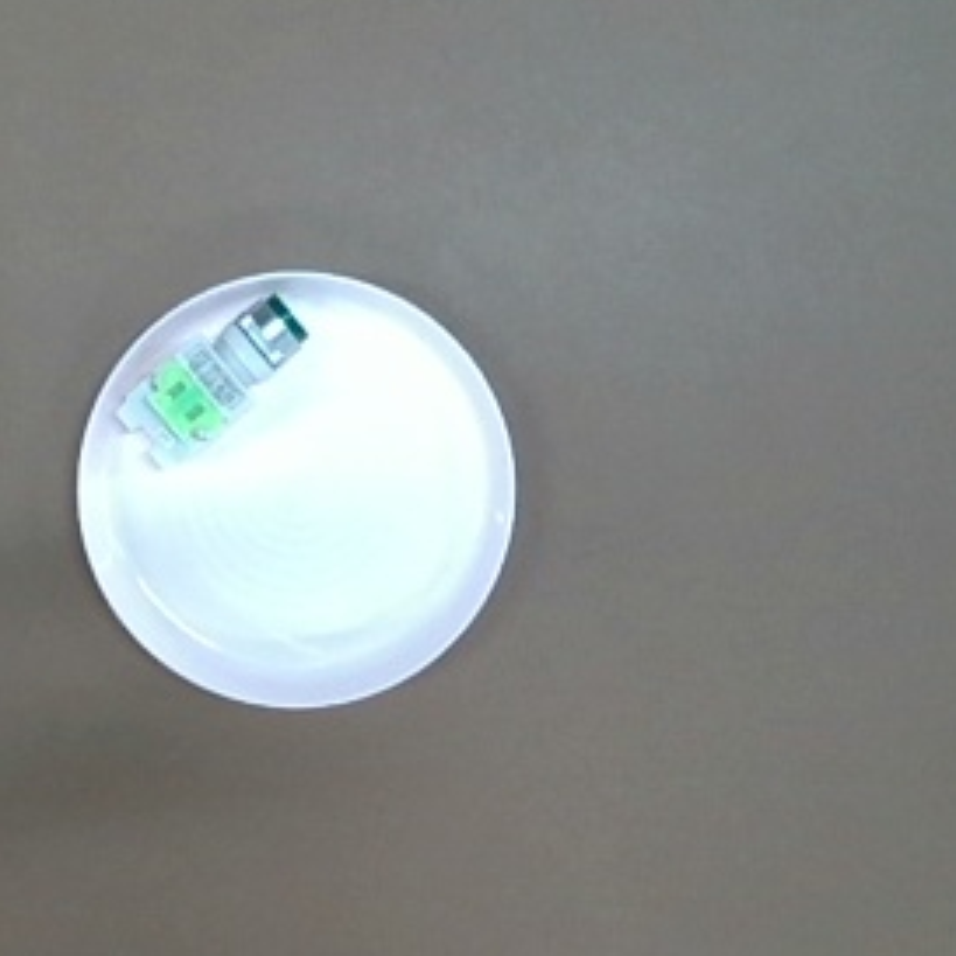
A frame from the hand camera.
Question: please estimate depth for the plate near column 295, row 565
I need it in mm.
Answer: About 591 mm.

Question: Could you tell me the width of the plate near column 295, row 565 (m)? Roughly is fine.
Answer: About 0.18 m.

